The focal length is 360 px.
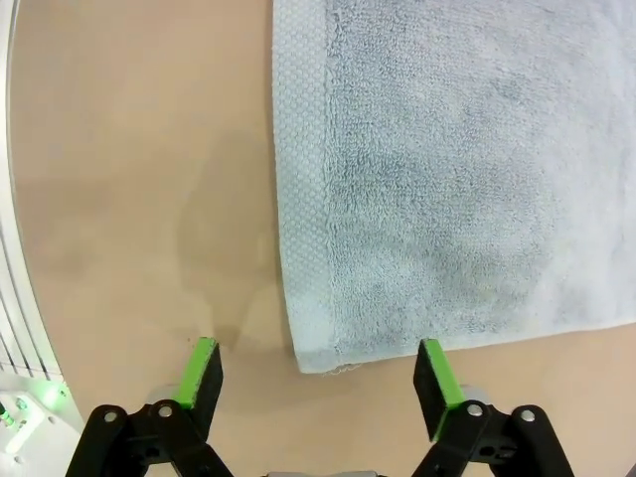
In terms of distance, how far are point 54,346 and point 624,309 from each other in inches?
13.20

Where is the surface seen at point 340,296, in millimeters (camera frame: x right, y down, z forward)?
(8, 21, 148)

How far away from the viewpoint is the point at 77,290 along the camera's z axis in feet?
0.455

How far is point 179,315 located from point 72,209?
0.218 feet

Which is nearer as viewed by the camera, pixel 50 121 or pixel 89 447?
pixel 89 447

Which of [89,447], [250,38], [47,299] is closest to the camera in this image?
[89,447]

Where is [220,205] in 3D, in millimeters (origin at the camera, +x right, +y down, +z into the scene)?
(-38, -16, 133)

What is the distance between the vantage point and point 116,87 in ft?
0.374

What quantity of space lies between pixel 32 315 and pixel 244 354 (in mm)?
301

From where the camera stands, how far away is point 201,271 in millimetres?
141

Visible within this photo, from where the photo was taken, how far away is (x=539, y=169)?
0.136 m

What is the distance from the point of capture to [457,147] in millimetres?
131

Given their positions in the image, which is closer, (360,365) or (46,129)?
(46,129)

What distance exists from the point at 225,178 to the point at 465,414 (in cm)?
11.3

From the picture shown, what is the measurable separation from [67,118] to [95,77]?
21 millimetres

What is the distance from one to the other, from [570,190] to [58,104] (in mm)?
230

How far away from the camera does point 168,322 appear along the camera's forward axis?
14.7cm

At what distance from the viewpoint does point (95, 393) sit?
6.23 inches

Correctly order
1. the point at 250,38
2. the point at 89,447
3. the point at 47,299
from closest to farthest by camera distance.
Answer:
the point at 89,447
the point at 250,38
the point at 47,299

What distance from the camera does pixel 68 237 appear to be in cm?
13.0

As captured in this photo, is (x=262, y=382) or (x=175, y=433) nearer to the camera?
(x=175, y=433)

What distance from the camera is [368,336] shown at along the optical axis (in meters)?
0.155

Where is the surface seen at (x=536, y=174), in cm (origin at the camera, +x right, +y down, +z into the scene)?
(9.4, -3.1, 13.6)
